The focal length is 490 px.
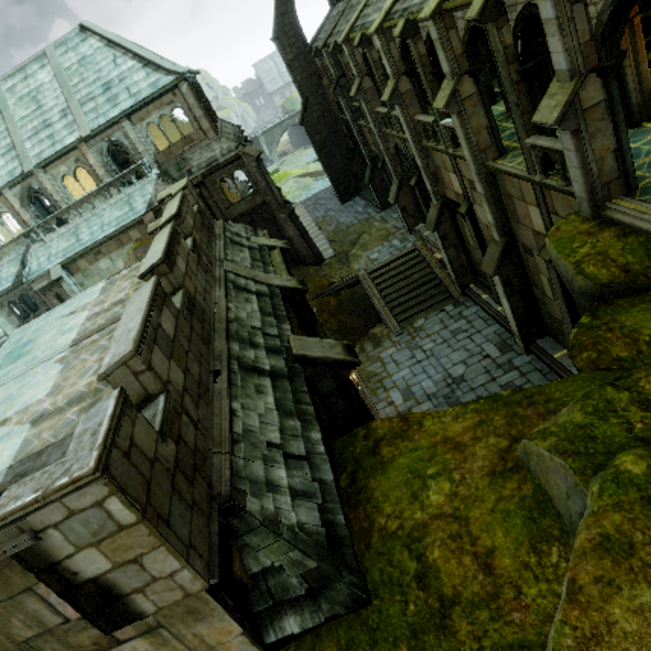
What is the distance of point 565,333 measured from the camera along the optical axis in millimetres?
20199

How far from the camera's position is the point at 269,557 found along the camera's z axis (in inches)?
247

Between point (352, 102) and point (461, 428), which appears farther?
point (352, 102)

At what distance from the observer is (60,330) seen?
15.2m

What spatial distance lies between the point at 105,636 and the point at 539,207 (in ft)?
52.5

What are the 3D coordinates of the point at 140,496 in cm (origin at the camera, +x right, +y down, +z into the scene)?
(-188, 171, 483)

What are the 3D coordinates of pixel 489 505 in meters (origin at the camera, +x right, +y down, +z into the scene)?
(1.87, 2.10, 6.19)

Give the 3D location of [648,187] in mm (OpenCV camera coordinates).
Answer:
(7616, -3351, 12504)

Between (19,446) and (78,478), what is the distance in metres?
6.90

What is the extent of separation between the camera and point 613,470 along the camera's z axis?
4.64 m

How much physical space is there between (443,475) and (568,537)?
172cm

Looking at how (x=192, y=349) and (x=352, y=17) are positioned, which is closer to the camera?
(x=192, y=349)

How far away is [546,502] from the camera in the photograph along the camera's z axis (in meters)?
5.80

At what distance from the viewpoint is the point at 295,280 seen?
14770mm

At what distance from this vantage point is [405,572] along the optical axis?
6.16 metres

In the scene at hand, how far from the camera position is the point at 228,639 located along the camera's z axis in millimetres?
5808

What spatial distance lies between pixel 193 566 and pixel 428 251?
26252mm

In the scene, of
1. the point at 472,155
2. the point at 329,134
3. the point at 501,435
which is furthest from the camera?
the point at 329,134

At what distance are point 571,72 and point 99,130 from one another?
26926 millimetres

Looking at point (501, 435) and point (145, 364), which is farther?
point (501, 435)

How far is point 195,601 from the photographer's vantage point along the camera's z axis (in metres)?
5.40

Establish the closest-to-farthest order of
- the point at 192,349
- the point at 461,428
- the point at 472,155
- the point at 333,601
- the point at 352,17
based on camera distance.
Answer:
the point at 333,601 → the point at 461,428 → the point at 192,349 → the point at 472,155 → the point at 352,17

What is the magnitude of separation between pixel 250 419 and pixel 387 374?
17654 millimetres
